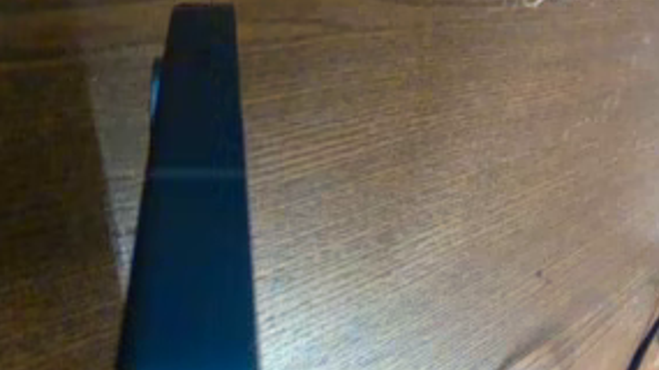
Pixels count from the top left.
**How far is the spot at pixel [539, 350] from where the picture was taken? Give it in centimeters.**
31.3 cm

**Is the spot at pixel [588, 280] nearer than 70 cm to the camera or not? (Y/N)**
Y

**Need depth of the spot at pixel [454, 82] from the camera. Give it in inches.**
7.5 in

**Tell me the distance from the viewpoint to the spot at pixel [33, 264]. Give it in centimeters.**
10.4 cm

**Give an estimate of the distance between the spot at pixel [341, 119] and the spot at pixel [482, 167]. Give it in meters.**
0.073 m

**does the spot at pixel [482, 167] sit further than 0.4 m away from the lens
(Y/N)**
N

